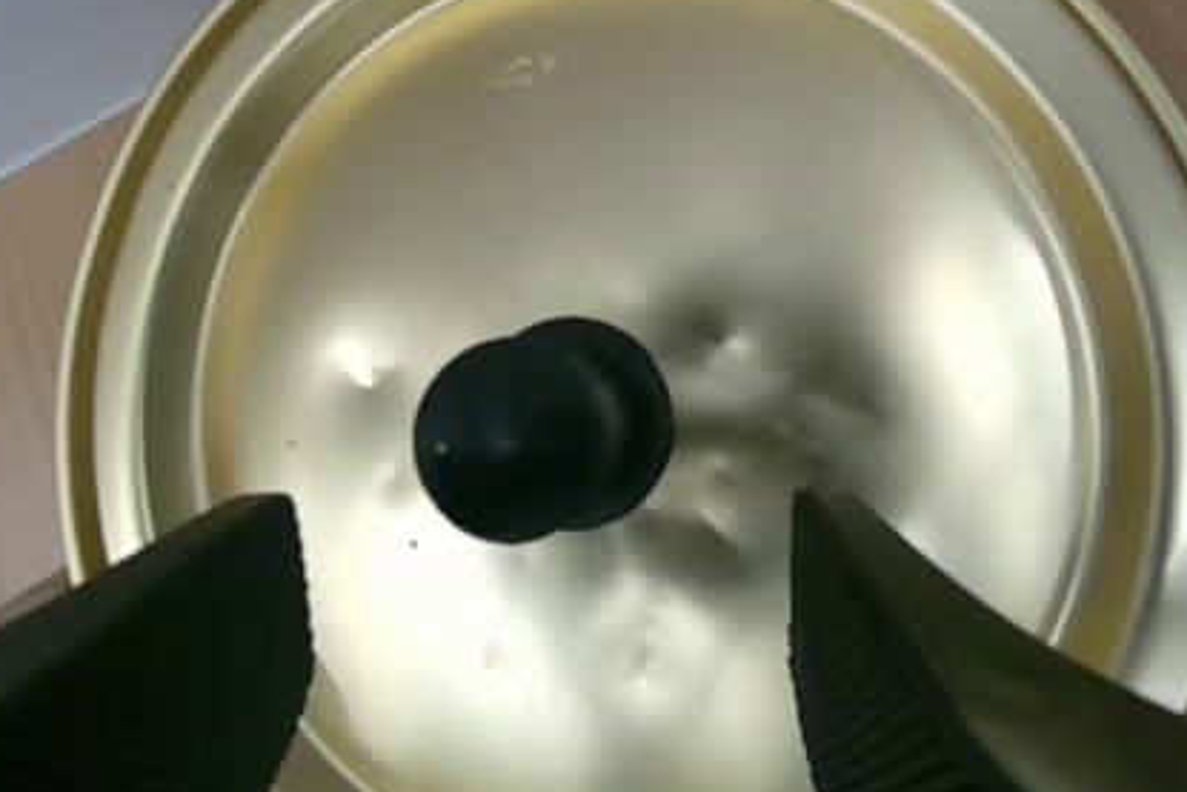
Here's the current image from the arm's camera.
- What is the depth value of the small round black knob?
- 12.9 centimetres
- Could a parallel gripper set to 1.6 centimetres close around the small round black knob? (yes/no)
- no
